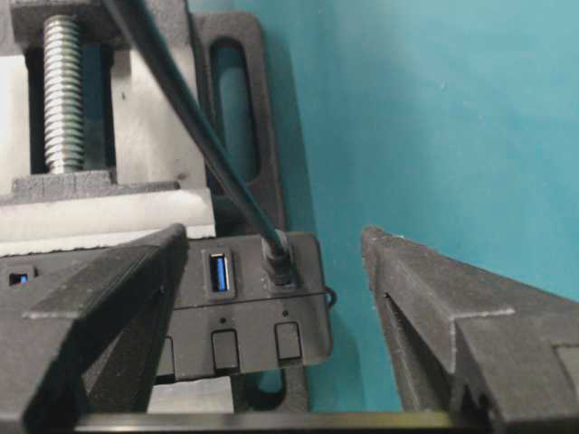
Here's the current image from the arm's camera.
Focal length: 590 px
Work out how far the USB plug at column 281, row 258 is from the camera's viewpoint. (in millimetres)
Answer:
about 164 mm
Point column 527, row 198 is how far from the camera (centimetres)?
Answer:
about 27.3 cm
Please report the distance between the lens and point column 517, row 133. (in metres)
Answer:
about 0.280 m
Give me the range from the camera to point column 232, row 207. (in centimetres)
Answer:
about 23.0 cm
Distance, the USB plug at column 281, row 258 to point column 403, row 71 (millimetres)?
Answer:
about 154 mm
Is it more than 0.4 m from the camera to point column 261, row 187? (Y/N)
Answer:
N
